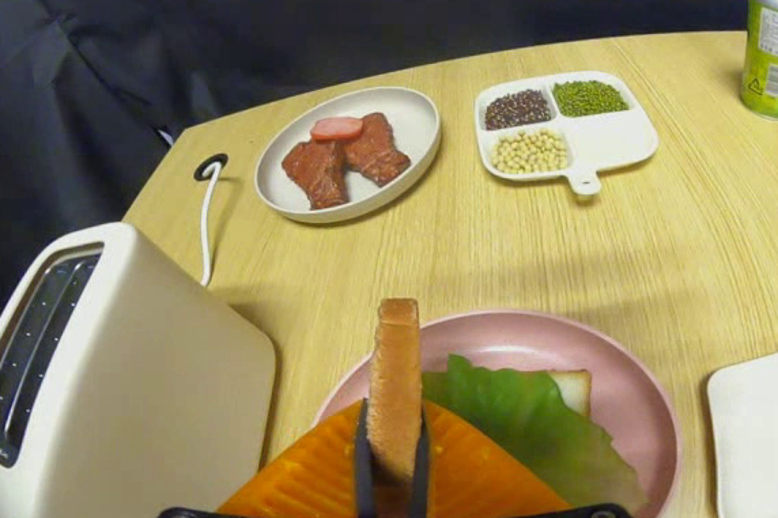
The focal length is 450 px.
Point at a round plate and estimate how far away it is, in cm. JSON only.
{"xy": [410, 109], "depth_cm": 48.3}
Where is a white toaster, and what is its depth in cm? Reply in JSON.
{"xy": [113, 422], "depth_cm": 15.2}
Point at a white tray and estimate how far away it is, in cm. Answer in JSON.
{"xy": [608, 139], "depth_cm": 36.2}
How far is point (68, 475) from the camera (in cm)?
11.5
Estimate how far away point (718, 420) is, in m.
0.18
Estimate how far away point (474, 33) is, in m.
0.62
